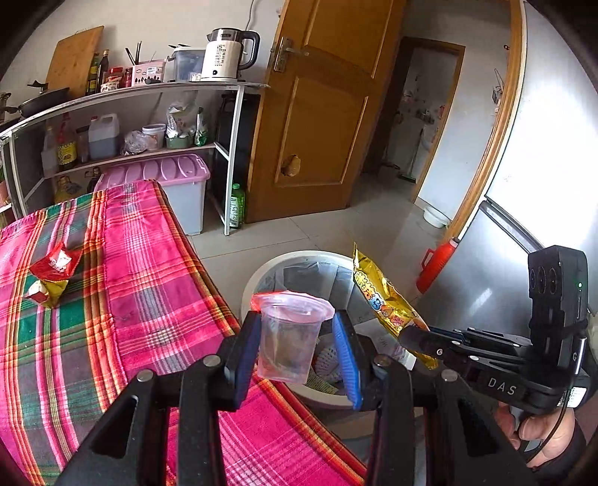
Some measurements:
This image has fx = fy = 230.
> The white trash bin at (262, 277) farther than the plaid tablecloth at (150, 269) by?
86 mm.
> Estimate the camera's range to the wooden door at (318, 112).
997 mm.
> What is the distance between the camera and the shelf rack at (123, 112)?
740 mm.
> Depth comparison between the point at (249, 77) and the wrapper at (381, 295): which is farther?
The point at (249, 77).
> Say the depth of the point at (432, 194).
2027 mm.
> So how far away from us is the point at (444, 208) in this picture?
1960 mm.
